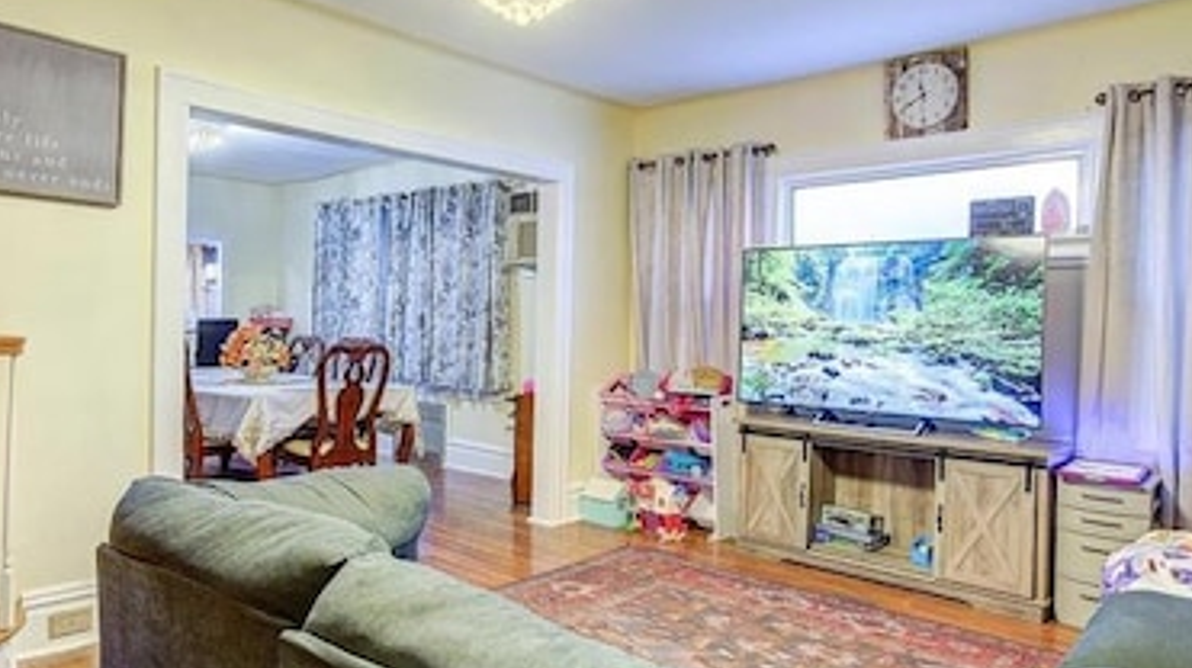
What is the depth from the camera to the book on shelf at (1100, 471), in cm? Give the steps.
Opposite edges: (1060, 468), (1154, 478)
True size across the line of sight ~ 37.2 cm
Apparent size = sqrt((1154 - 1060)**2 + (478 - 468)**2) = 95 px
Focal length ~ 850 px
Distance = focal length * true size / apparent size = 850 * 37.2 / 95 = 332.8 cm
